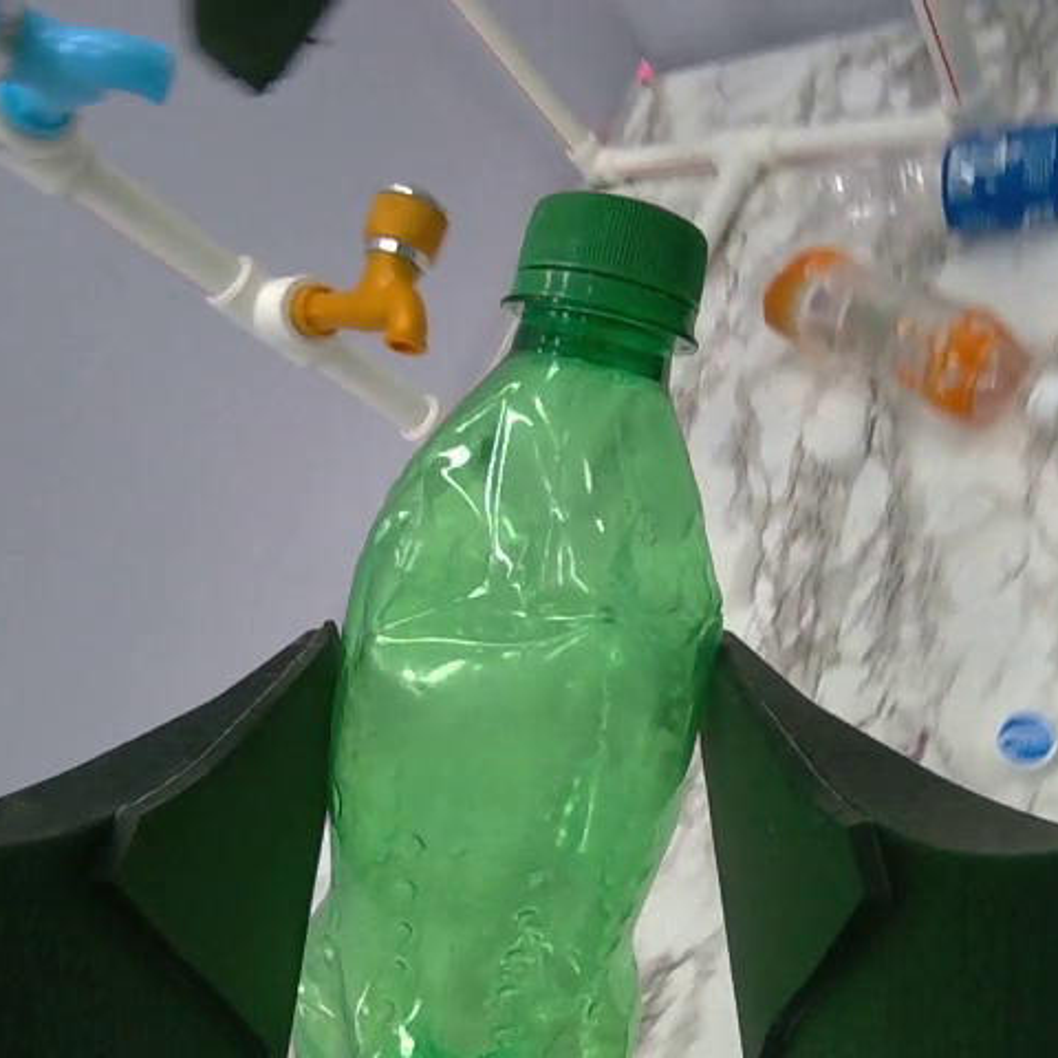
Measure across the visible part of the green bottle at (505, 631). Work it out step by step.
Actual size ~ 5.6 cm
Opposite edges: (347, 612), (712, 658)
Apparent size = sqrt((712 - 347)**2 + (658 - 612)**2) = 368 px
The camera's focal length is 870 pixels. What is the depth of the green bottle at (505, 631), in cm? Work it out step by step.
Depth = focal length * actual size / apparent size = 870 * 5.6 / 368 = 13.2 cm
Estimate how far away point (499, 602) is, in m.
0.121
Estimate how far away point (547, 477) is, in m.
0.124
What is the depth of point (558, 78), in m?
0.872
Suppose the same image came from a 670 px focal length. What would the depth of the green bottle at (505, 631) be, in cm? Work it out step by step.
Depth = focal length * actual size / apparent size = 670 * 5.6 / 368 = 10.2 cm
